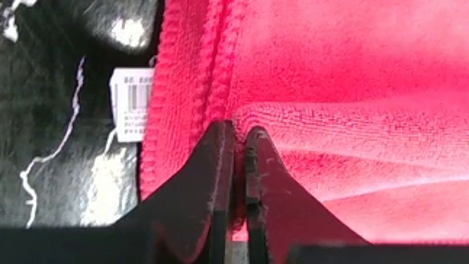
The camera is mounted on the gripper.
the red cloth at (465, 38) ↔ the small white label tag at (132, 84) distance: 0.126 m.
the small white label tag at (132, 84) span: 0.025 m.
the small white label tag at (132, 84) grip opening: 0.012 m.
